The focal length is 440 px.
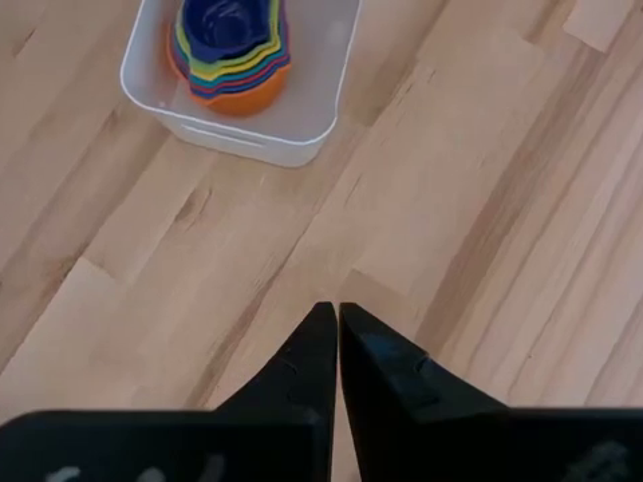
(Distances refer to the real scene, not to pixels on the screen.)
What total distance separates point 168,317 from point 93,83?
7.76 inches

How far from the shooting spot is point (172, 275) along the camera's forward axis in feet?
1.081

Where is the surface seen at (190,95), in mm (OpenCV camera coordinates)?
(-105, -117, 345)

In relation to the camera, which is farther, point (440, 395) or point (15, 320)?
point (15, 320)

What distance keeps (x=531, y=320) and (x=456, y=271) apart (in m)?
0.070

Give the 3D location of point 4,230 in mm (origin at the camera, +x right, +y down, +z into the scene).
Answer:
(-245, -8, 322)

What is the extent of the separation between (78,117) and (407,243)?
0.918ft

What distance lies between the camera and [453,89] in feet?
1.192

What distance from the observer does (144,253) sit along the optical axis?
329 millimetres

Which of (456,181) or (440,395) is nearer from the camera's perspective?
(440,395)

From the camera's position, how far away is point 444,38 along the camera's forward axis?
367 mm

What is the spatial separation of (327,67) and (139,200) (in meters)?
0.185

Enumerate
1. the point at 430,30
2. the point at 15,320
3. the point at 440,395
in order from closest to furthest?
the point at 440,395, the point at 15,320, the point at 430,30

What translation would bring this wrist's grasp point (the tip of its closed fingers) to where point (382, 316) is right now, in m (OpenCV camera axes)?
(0.042, 0.040, 0.230)

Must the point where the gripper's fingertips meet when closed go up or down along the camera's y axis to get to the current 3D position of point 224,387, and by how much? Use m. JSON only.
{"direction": "down", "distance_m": 0.092}

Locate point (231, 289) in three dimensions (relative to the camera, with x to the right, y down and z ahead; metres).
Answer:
(-0.070, 0.038, 0.332)

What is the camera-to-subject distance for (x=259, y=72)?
29.6 cm

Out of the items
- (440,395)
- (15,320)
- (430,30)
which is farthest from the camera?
(430,30)

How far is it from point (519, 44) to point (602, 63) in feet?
0.237

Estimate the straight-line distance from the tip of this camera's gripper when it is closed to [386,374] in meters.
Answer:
0.040

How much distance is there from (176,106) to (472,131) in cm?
24.0

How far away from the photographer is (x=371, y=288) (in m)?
0.341

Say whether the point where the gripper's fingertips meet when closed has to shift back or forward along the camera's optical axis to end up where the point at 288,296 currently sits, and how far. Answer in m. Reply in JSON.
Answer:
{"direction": "forward", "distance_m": 0.226}

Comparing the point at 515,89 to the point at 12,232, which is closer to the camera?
the point at 12,232

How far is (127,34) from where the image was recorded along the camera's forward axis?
1.135ft

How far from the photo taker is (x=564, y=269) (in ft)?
1.166

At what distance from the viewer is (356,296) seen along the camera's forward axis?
0.340m
